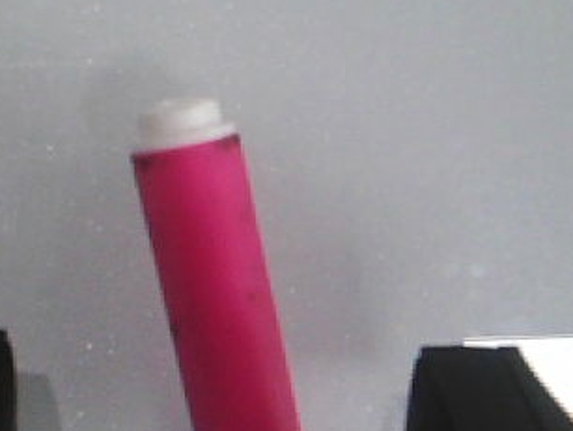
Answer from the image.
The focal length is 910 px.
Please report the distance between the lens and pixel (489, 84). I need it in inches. 5.6 inches
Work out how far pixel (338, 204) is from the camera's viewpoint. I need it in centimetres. 14.2 centimetres
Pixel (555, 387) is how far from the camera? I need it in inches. 5.9 inches
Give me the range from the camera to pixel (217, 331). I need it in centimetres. 12.5 centimetres
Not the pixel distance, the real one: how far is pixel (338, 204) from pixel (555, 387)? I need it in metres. 0.046 metres
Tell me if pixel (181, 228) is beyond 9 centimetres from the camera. yep
